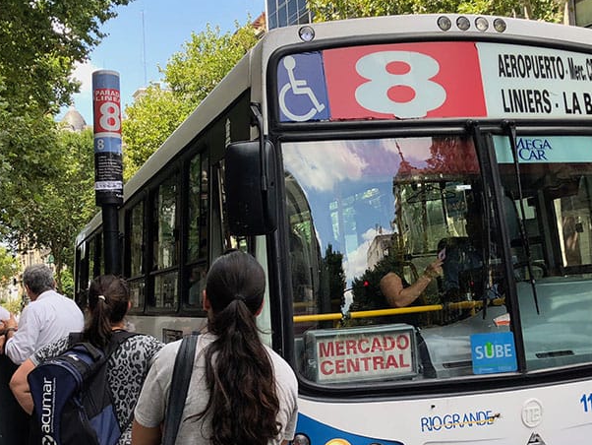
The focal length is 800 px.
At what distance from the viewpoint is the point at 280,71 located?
4.32m

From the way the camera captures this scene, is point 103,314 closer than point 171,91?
Yes

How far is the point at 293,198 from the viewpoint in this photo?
4187 millimetres

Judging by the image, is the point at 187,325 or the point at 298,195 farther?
the point at 187,325

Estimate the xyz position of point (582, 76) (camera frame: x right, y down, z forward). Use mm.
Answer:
(1662, -843, 4771)

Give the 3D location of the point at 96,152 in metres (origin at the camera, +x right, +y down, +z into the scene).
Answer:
(-1.63, -0.57, 6.48)

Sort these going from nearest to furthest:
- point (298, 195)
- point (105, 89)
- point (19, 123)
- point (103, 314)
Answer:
point (103, 314) < point (298, 195) < point (105, 89) < point (19, 123)

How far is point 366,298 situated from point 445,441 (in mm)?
819

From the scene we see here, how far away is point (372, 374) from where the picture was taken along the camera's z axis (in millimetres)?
4004

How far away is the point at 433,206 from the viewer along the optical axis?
169 inches

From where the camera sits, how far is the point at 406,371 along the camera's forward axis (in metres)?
4.04

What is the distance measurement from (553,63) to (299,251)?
188 cm

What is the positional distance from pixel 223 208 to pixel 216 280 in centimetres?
281

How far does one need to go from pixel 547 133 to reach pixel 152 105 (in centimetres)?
3402

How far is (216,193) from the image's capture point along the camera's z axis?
5.23m

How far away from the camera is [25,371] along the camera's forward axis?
154 inches

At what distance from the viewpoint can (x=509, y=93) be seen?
4.50m

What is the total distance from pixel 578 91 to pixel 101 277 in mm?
2963

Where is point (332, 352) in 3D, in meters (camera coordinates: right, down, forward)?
(0.19, 0.66, 4.01)

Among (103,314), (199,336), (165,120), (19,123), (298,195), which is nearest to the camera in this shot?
(199,336)

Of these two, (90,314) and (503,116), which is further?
(503,116)

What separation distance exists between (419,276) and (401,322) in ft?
0.90

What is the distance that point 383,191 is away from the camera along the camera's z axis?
168 inches
